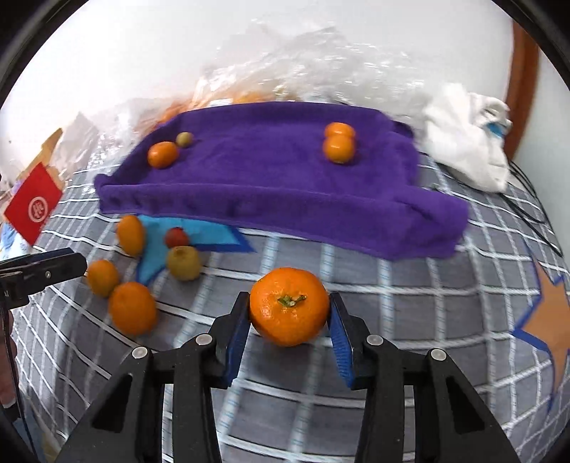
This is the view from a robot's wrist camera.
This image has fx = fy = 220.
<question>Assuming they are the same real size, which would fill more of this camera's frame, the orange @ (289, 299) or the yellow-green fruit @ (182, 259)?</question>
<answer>The orange</answer>
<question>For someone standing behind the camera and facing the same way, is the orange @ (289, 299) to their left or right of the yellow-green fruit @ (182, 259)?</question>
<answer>Right</answer>
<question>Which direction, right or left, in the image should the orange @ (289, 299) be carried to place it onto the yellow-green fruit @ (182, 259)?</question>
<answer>Left</answer>
